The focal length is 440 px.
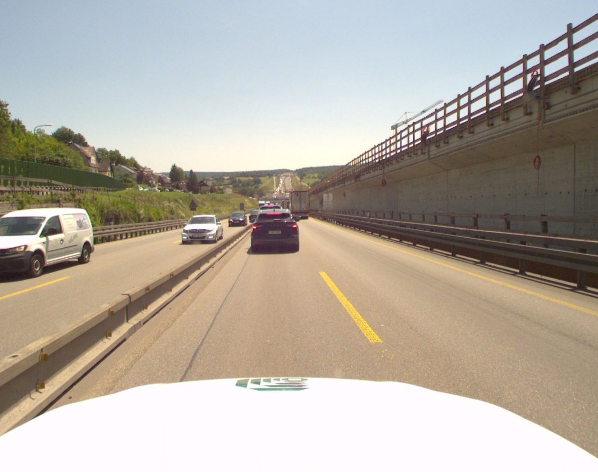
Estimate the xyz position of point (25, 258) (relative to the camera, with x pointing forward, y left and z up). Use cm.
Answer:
(1117, 720, -59)

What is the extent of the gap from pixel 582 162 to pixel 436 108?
9.25 metres

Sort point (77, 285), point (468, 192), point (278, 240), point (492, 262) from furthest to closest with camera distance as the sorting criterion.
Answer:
1. point (468, 192)
2. point (278, 240)
3. point (492, 262)
4. point (77, 285)

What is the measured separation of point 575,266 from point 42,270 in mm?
12167

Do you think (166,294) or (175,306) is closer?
(175,306)

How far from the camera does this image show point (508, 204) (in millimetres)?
18001

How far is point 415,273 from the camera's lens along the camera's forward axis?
10568mm

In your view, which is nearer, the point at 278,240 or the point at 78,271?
the point at 78,271

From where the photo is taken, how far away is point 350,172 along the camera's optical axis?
48.1 m

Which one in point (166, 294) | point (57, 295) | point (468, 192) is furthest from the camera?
point (468, 192)

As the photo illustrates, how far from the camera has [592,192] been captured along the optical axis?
1338 centimetres

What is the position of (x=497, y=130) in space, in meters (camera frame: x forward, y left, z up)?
(16.42, -7.06, 3.77)

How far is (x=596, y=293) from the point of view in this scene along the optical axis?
8.19 meters

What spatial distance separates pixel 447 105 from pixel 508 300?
50.7 ft

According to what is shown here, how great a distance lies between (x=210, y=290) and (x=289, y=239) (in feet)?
24.2

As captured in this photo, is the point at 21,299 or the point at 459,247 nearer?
the point at 21,299

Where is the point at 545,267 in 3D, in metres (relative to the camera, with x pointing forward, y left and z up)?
(11.30, -5.87, -0.71)

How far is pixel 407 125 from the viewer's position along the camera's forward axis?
26.5m

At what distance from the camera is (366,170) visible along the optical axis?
39.3m

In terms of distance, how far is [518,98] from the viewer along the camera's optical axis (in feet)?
49.5

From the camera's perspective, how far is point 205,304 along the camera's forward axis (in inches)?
289

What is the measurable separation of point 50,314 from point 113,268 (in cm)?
582

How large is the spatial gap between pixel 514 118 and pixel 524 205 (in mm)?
3341
